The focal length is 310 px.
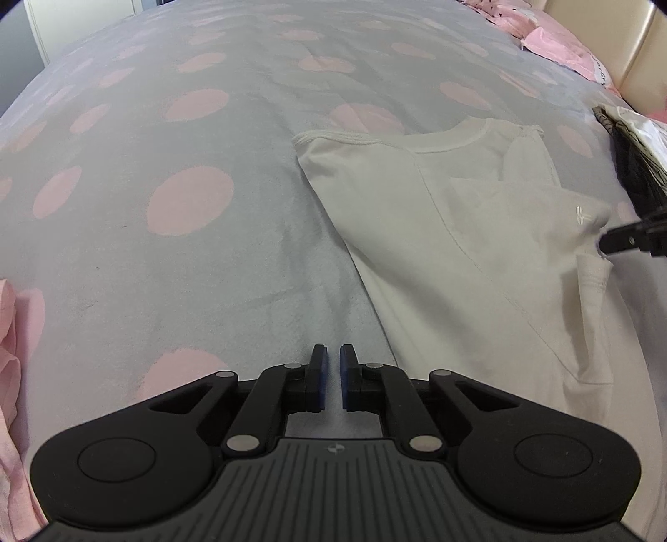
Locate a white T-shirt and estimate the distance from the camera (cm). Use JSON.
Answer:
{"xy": [480, 234], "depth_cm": 19.1}

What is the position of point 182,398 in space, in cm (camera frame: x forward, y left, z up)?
(7.7, 4.3, -3.4)

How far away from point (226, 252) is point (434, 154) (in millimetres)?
197

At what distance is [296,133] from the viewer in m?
0.255

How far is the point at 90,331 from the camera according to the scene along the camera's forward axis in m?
0.160

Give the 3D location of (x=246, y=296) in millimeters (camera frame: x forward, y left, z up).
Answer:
(181, 52, -10)

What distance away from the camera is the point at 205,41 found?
0.389 m

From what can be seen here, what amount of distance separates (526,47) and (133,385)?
3.330 feet

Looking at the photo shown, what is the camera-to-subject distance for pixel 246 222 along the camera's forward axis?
20.5cm

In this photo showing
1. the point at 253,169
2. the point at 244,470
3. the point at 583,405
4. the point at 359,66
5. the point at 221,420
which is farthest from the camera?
the point at 359,66

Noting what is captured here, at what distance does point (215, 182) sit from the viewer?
222mm

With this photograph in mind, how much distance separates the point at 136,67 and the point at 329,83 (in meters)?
0.353

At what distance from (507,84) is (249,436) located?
0.552 m

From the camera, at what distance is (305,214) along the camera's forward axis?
211mm

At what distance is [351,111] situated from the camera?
0.916ft

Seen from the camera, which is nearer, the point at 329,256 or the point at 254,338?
the point at 254,338

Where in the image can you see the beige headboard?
[625, 54]

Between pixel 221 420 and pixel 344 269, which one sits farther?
pixel 344 269

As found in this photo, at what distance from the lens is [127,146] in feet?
0.805
